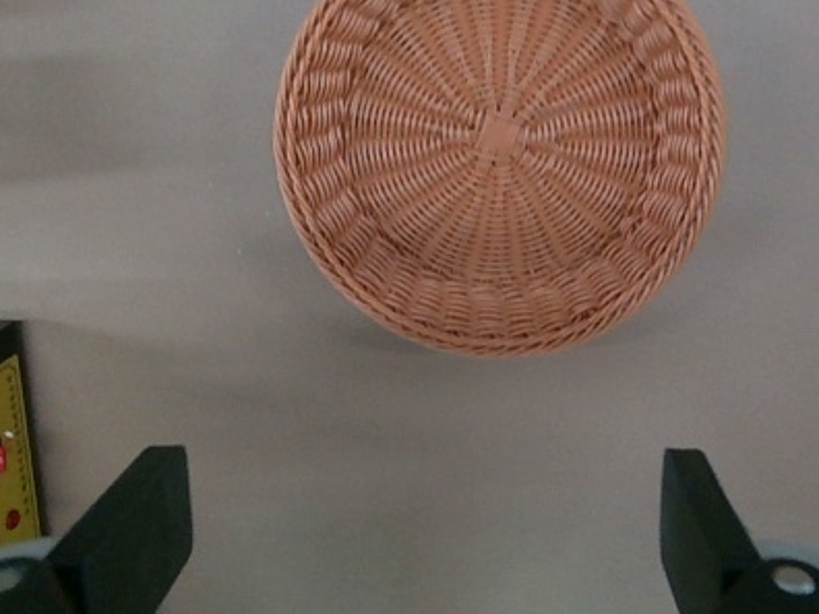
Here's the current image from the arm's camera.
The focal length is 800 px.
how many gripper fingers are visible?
two
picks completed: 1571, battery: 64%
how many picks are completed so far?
1571 picks
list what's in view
A round wicker basket, part of a yellow and black item with red marks, and two dark gripper fingers over a grey surface.
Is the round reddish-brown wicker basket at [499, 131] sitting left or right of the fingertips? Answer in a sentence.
The round reddish-brown wicker basket at [499, 131] is positioned to the gripper's right.
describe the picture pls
A wrist camera view looks down on an empty woven basket on a plain grey surface, with dark gripper jaws at the bottom corners and a yellow, black-edged object partly cut off at the left.
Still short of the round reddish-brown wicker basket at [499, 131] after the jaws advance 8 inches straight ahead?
yep
